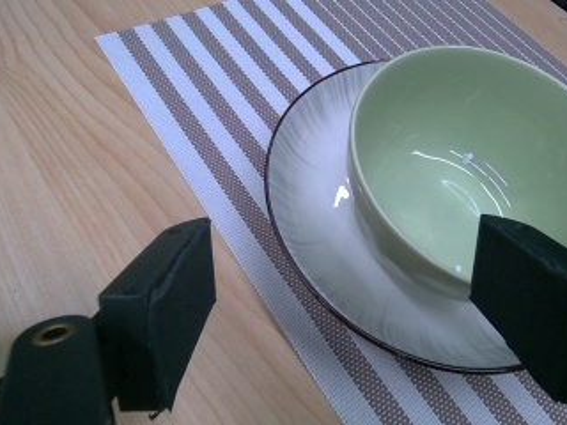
Q1. What's the depth to the white plate at (x=319, y=213)? [m] Reply in plain English.
A1. Relative to the camera, the white plate at (x=319, y=213) sits at a depth of 0.207 m.

Q2. Can you measure the spot at (x=132, y=206) to the white plate at (x=319, y=213)? [m] Reply in plain English.
A2. The distance separating the spot at (x=132, y=206) and the white plate at (x=319, y=213) is roughly 0.100 m.

Q3. Out of the spot at (x=224, y=82) and the spot at (x=493, y=149), which is closer in? Reply in plain English.
A3. Comparing the spot at (x=224, y=82) and the spot at (x=493, y=149), the smaller distance from the camera belongs to the spot at (x=493, y=149).

Q4. Depth estimate for the spot at (x=132, y=206), please. [m] Reply in plain English.
A4. The camera is separated from the spot at (x=132, y=206) by 0.210 m.

Q5. Identify the one closer to the camera: the spot at (x=413, y=401) or the spot at (x=472, y=248). Reply in plain English.
A5. Of the two, the spot at (x=413, y=401) and the spot at (x=472, y=248), the one nearest the camera is the spot at (x=413, y=401).

